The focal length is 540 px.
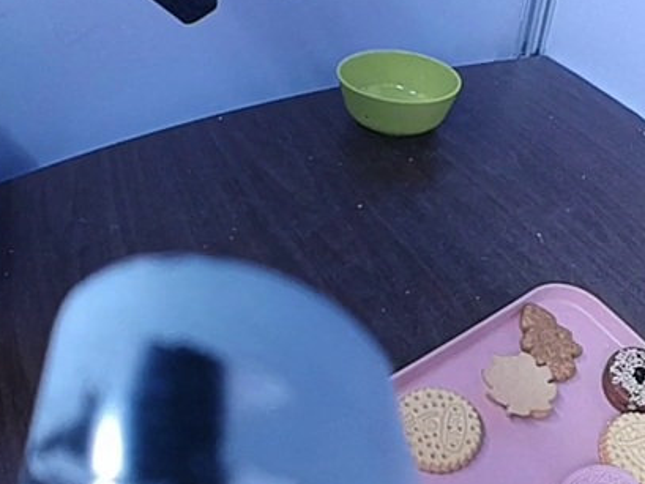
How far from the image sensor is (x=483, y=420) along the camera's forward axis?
27.0cm

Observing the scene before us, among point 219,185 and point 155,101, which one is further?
point 155,101

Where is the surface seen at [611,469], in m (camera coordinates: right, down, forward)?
(0.150, 0.116, 0.232)

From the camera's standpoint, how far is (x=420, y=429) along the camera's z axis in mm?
258

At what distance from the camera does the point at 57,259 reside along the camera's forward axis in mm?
367

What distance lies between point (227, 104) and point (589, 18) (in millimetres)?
475

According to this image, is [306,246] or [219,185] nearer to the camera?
[306,246]

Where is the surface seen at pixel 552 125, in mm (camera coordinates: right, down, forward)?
(240, -127, 521)

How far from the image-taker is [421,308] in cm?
33.5

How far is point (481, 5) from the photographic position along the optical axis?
2.087 feet

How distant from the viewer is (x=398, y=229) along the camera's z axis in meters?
0.39

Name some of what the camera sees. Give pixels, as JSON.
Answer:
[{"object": "green bowl", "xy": [398, 89]}]

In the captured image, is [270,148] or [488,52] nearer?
[270,148]

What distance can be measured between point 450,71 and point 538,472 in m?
0.37

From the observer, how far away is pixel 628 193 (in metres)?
0.44

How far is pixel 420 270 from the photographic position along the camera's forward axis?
360mm

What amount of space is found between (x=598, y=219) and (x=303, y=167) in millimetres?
252

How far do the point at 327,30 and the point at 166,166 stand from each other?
0.25 meters
